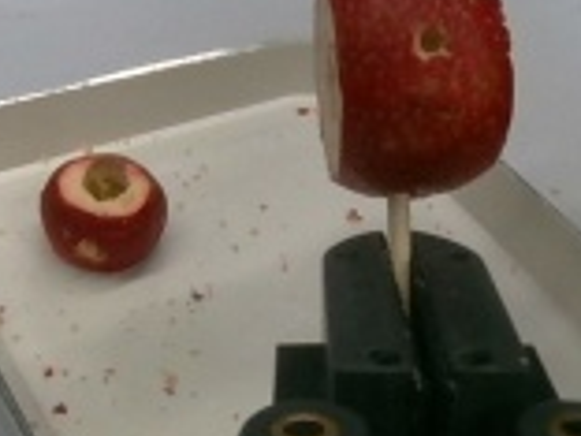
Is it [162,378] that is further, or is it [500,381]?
[162,378]

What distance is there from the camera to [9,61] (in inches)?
9.94

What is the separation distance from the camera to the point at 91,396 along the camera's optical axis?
0.173 meters

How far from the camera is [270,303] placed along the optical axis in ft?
0.657

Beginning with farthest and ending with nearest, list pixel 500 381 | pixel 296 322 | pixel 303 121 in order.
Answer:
1. pixel 303 121
2. pixel 296 322
3. pixel 500 381

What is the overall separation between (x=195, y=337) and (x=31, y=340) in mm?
36

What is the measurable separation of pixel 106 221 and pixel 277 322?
0.155 feet

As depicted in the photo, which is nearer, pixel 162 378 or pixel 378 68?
pixel 378 68

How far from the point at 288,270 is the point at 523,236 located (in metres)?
0.070

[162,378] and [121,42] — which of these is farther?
[121,42]

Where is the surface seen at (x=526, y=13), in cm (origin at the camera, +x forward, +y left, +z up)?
(34.7, -10.1, 8.7)

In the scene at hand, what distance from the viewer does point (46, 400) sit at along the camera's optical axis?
170 millimetres

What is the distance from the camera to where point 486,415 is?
2.87 inches

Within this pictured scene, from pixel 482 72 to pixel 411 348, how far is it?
2.8 cm

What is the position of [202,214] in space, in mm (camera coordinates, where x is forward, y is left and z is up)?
(218, 23, 1)

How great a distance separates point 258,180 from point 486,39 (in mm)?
155

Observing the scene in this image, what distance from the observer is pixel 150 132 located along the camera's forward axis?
0.237 m

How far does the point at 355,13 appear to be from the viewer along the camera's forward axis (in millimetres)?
81

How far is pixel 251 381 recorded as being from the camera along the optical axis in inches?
7.21

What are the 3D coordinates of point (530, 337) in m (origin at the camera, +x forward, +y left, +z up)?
(0.211, -0.064, -0.032)

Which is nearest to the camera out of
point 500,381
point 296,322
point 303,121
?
point 500,381

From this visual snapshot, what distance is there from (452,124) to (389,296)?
2.0 centimetres

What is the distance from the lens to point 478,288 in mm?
88
